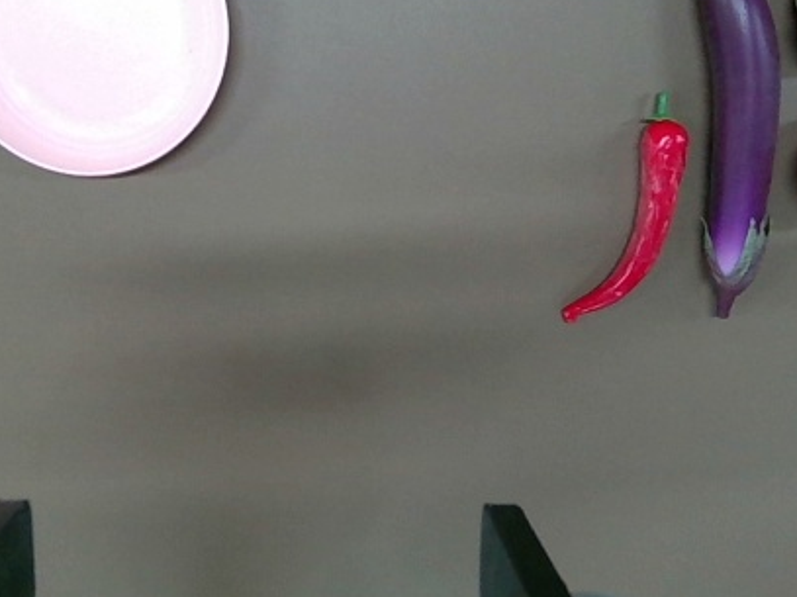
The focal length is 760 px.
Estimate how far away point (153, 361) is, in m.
0.583
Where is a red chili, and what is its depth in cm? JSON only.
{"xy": [664, 137], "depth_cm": 51.6}
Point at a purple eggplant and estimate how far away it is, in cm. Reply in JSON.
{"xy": [739, 28], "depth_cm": 48.9}
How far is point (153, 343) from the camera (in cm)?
57.9
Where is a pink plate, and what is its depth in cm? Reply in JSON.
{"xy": [81, 8], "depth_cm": 52.2}
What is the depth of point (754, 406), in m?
0.577
